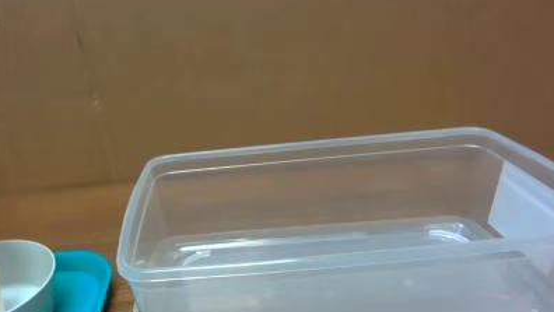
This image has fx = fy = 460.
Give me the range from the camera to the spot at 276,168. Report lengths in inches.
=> 17.0 inches
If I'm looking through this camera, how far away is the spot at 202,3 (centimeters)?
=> 55.2 centimeters
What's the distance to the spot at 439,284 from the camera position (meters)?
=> 0.290 meters
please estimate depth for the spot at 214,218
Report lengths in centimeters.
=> 45.8 centimeters
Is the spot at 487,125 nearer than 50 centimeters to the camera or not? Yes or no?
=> no
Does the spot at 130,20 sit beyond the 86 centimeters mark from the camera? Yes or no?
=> no
